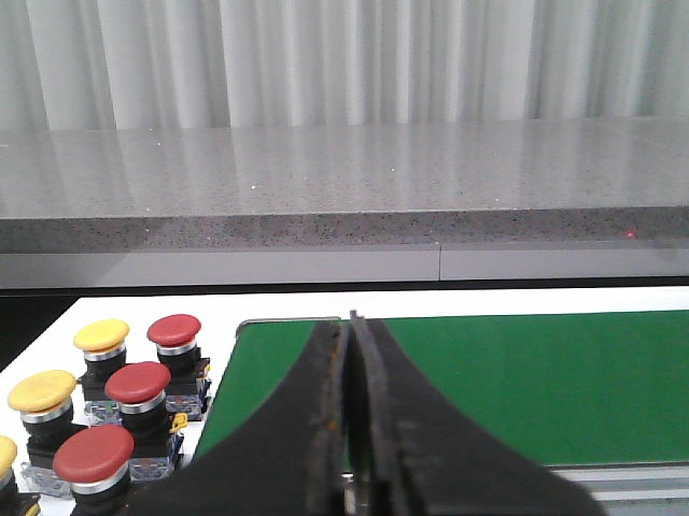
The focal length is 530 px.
Q1. How much distance separates the camera from the yellow button located at (101,335)?
A: 38 centimetres
B: 19 centimetres
C: 4 centimetres
D: 9 centimetres
A1. A: 38 centimetres

Q2. Which of the two, the long green conveyor belt located at (518,383) or the red button located at (173,329), is further from the camera?
A: the red button
B: the long green conveyor belt
A2. A: the red button

Q3. Checking: how far is pixel (160,97) from my camera right now?
A: 228 centimetres
B: 110 centimetres
A3. B: 110 centimetres

